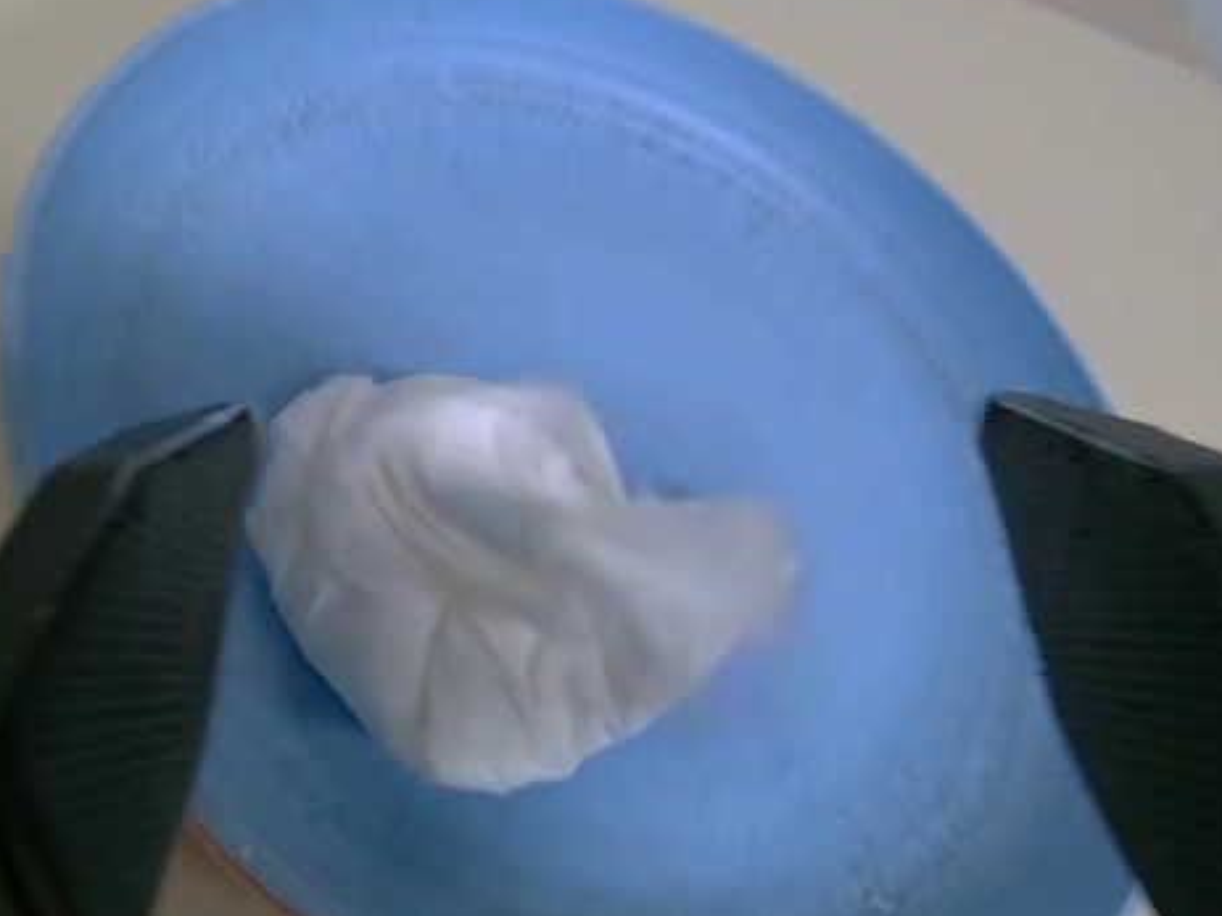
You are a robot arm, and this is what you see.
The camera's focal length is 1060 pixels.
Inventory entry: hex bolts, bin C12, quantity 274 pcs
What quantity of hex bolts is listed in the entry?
274 pcs
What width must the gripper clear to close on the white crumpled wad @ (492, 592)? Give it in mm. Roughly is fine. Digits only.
64
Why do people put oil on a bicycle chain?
Oil reduces friction and wear and helps keep the chain from rusting.
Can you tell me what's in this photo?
A crumpled white piece of cloth or tissue lies on a round blue plate, with dark ridged gripper fingers on either side.
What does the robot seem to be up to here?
It seems to be picking up or putting down a crumpled white item on a plate.
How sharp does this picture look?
Rather soft and blurry
